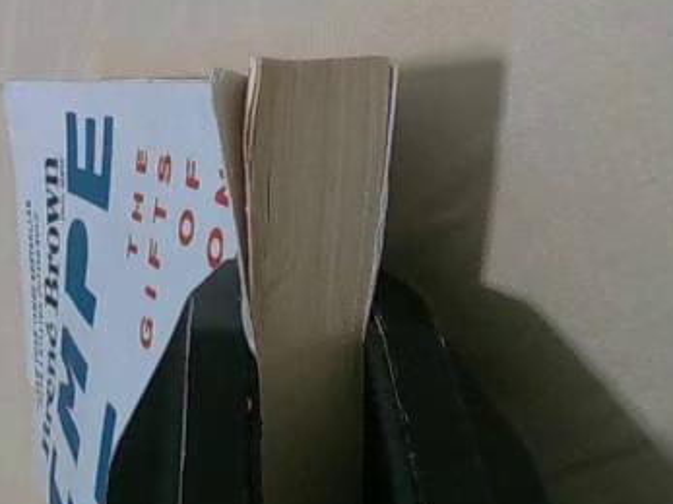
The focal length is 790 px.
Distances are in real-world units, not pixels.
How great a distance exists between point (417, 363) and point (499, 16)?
4.5 centimetres

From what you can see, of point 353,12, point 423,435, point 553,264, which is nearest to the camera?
point 423,435

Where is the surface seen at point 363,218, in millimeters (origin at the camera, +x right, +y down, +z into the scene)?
(3, -4, 83)

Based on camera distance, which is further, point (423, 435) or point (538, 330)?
point (538, 330)

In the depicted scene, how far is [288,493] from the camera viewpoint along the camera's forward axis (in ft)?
0.267

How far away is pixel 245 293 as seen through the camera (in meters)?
0.080

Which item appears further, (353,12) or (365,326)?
(353,12)

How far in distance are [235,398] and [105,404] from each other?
0.104m

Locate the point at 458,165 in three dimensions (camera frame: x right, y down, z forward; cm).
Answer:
(1.6, -1.1, 10.4)

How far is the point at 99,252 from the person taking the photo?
0.551 feet

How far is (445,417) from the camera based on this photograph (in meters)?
0.075

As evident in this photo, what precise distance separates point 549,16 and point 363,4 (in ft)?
0.125

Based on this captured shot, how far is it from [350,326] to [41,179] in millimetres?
147

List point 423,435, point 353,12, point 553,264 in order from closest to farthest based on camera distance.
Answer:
point 423,435 < point 553,264 < point 353,12

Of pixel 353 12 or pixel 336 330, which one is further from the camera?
pixel 353 12

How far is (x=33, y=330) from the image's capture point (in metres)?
0.222

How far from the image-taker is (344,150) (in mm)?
81

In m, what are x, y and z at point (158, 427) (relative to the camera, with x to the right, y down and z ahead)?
(-0.017, 0.016, 0.073)

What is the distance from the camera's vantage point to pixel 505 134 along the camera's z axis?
3.84 inches

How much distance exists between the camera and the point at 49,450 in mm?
209

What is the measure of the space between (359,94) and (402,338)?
2.6 cm

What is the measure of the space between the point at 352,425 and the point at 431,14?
5.7 centimetres

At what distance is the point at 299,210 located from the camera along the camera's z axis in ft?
0.262
